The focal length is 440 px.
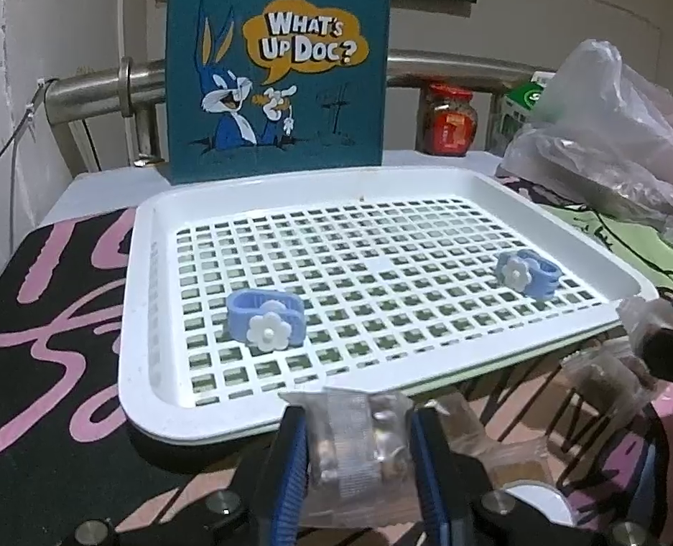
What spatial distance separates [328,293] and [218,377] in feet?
0.30

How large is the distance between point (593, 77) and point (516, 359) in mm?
401

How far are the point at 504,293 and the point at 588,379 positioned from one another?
0.09m

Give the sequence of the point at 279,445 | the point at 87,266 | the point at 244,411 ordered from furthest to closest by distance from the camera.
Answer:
the point at 87,266 > the point at 244,411 > the point at 279,445

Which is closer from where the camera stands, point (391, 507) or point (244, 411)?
point (391, 507)

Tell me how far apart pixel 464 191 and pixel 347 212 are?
12.9 cm

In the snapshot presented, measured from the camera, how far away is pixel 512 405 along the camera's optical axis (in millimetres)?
202

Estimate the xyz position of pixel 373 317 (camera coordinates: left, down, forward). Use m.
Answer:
(-0.021, 0.025, 0.244)

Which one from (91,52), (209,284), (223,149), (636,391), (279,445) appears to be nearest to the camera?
(279,445)

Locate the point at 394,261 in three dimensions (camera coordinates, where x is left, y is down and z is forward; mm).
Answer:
(-40, -8, 301)

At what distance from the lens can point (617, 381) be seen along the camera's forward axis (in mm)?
191

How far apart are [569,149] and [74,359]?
0.53 m

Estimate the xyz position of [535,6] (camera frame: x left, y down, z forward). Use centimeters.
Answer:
(-87.9, -124.4, 159.7)

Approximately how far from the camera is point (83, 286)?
0.28m

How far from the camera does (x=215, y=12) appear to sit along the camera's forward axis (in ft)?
1.34

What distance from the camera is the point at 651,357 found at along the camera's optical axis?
12.6 cm

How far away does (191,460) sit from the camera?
0.556 ft

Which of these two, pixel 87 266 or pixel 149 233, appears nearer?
pixel 149 233

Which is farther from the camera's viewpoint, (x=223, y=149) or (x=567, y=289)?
(x=223, y=149)

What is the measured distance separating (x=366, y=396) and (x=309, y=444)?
0.02 meters

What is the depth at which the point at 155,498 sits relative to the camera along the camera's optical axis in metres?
0.15

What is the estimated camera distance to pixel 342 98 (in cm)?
49.4

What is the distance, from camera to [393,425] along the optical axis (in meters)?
0.11
